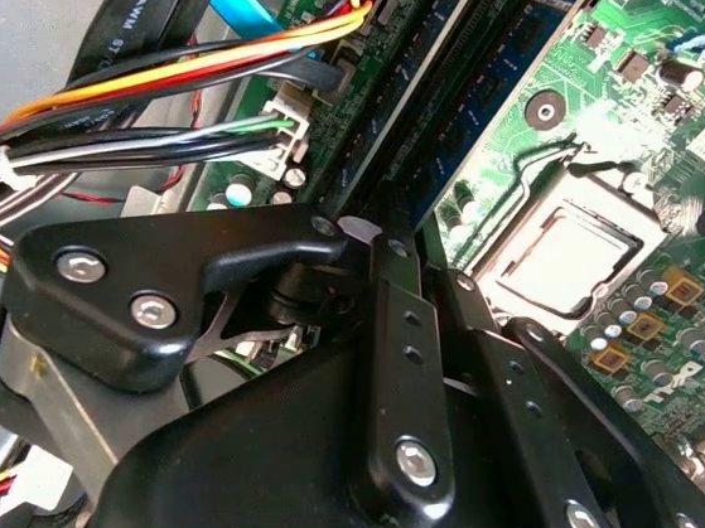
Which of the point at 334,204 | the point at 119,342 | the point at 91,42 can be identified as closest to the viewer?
the point at 119,342

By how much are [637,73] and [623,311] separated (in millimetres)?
84

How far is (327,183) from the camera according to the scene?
0.155 m

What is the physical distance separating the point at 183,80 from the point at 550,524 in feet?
0.312

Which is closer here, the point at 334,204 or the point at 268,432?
the point at 268,432

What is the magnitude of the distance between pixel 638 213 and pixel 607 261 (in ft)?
0.061

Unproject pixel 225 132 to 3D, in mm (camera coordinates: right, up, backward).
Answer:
(-29, 30, -114)

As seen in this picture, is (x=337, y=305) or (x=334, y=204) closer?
(x=337, y=305)

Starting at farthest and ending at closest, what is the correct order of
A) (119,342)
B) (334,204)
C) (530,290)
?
(530,290), (334,204), (119,342)

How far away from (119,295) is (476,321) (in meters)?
0.075

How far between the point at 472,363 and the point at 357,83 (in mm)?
84

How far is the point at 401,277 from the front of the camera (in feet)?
0.374

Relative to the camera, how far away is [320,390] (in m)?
0.080

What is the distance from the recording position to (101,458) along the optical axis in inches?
2.59

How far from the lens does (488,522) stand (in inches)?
2.78

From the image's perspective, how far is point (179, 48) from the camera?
92mm

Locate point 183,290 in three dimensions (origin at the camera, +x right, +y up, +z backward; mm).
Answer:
(-27, -4, -80)

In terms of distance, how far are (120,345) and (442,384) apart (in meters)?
0.050

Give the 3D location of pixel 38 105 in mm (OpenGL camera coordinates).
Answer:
(-61, 31, -96)

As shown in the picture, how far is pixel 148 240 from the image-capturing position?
0.283 ft

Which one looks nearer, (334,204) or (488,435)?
(488,435)

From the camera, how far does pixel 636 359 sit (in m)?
0.199

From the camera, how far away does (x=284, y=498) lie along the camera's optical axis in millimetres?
62
